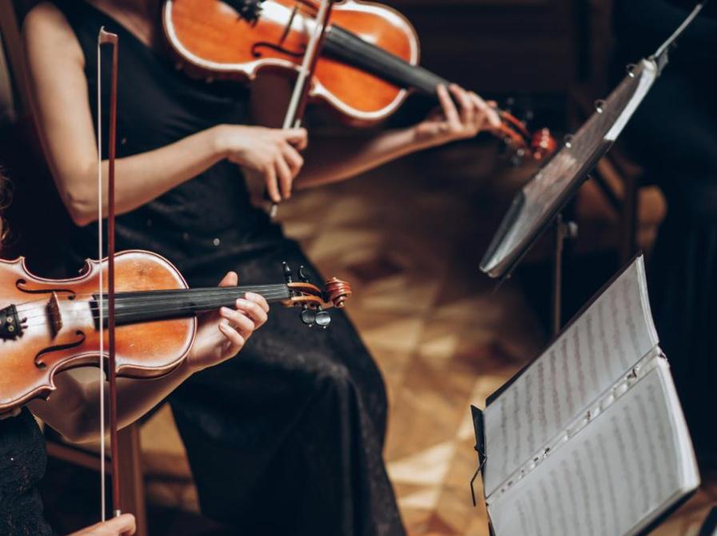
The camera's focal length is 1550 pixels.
Compute the depth of the sheet music at (569, 375) in camera coordinates. [metres] No need to be exact. Answer: 1.8 m
